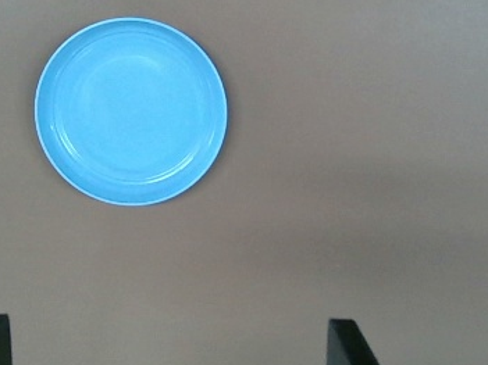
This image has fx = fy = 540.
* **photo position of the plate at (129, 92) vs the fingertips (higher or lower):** Higher
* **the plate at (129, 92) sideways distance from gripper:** Left: 6.9 centimeters
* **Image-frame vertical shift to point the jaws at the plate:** Up
